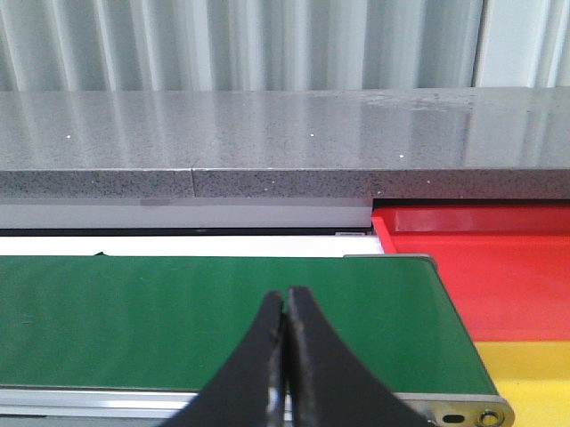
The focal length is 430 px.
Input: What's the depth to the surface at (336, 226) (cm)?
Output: 56.7 centimetres
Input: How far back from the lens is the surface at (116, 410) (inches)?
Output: 9.9 inches
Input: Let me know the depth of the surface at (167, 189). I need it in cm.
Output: 54.3 centimetres
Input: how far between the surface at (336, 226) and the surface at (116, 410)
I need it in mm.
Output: 366 millimetres
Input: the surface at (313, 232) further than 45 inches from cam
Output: no
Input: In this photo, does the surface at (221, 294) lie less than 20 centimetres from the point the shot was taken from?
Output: no
